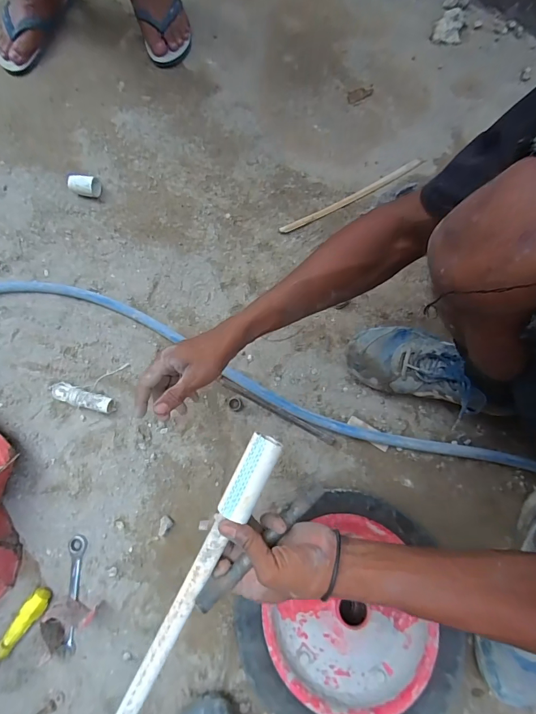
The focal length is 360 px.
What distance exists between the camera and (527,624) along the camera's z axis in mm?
284

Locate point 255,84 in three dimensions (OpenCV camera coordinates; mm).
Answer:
(-27, -568, 785)

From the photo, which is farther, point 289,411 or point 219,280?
point 219,280

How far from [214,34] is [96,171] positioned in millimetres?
406

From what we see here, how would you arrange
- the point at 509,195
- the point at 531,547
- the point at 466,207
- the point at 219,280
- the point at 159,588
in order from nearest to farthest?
the point at 509,195 < the point at 466,207 < the point at 531,547 < the point at 159,588 < the point at 219,280

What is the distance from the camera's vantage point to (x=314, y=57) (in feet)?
2.602

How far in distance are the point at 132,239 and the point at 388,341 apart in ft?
1.647

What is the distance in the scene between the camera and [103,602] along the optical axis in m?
0.537

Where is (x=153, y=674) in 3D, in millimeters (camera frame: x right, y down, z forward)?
(-113, 313, 344)

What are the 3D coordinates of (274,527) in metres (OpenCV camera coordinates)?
(0.006, 0.171, 0.358)

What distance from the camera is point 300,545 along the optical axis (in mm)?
331

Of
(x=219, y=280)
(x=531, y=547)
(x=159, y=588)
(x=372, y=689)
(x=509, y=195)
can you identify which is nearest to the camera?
(x=509, y=195)

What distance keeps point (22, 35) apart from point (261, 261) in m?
0.684

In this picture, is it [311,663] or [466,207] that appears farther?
[311,663]

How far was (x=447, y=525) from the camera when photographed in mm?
558

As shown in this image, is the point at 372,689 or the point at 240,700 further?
the point at 240,700

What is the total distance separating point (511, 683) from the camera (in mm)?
456

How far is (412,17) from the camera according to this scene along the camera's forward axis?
2.594 ft

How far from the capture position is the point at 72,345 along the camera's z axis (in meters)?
0.642

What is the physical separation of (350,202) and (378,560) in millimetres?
601

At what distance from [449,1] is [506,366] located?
88.4 centimetres

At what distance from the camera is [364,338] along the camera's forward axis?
572 millimetres

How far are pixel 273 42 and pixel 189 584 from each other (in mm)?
1001
